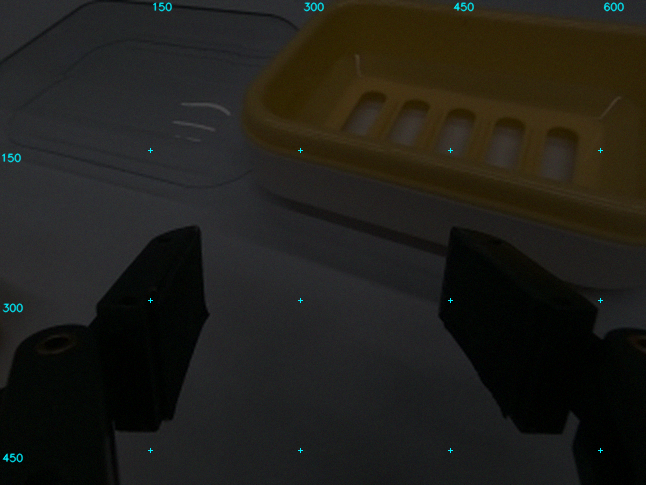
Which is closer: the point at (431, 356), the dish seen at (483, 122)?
point at (431, 356)

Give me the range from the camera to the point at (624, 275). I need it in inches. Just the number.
4.6

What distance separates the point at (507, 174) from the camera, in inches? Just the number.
4.4

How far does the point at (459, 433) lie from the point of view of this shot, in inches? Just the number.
4.3

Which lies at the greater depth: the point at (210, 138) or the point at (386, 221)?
point at (210, 138)

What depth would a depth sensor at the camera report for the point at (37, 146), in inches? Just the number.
7.2

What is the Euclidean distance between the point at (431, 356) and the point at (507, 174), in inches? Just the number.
2.0

